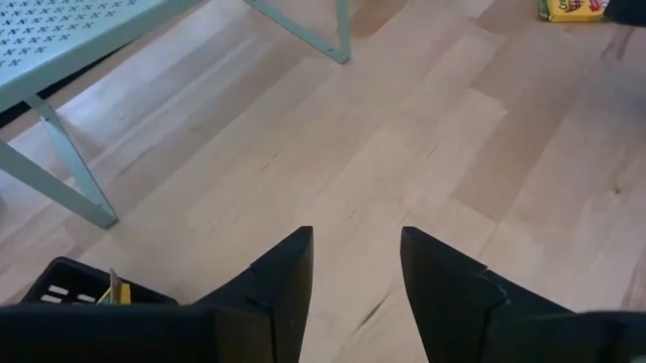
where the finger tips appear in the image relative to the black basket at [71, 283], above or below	above
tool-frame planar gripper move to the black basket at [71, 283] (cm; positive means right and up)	-20.3, -9.8
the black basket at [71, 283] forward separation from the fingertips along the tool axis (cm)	10.6
